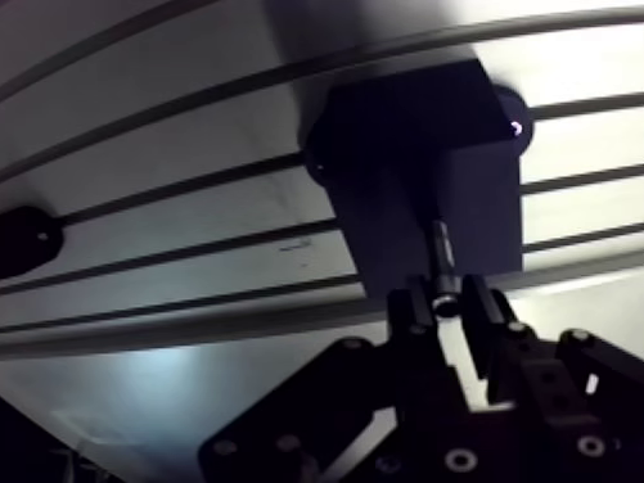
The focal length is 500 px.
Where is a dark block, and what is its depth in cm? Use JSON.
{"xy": [393, 143], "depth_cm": 18.4}
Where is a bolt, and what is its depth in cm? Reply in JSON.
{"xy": [442, 261], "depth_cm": 17.9}
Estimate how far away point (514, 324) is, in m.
0.138
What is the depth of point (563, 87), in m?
0.226
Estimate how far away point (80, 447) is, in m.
0.573
